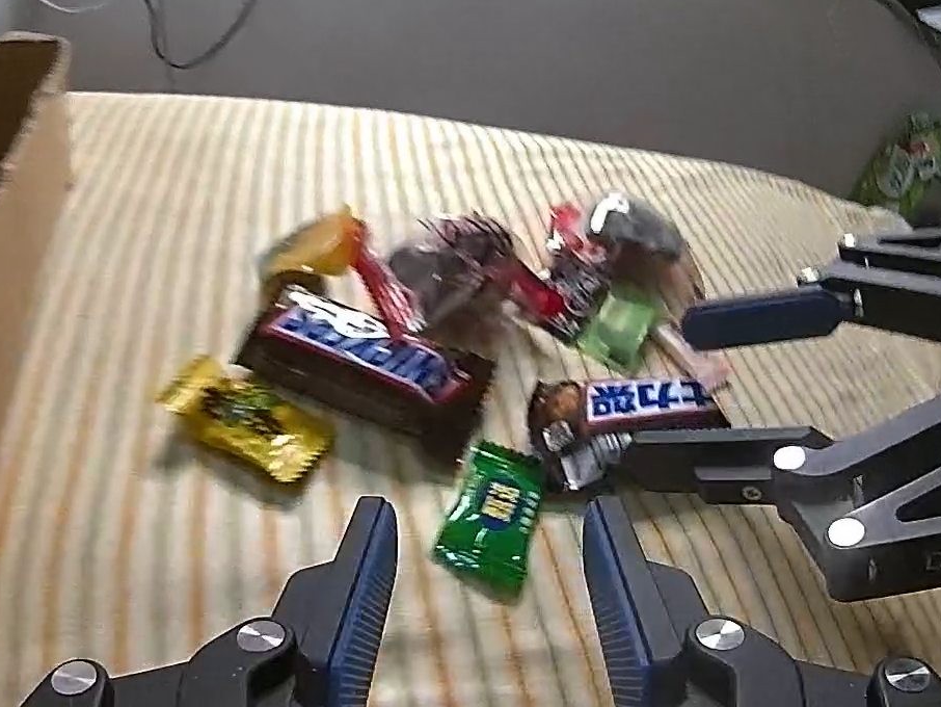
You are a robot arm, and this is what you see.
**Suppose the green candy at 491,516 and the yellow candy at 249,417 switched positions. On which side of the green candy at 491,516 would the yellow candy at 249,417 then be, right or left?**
Right

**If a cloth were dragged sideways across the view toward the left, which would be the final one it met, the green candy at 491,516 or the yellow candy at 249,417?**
The yellow candy

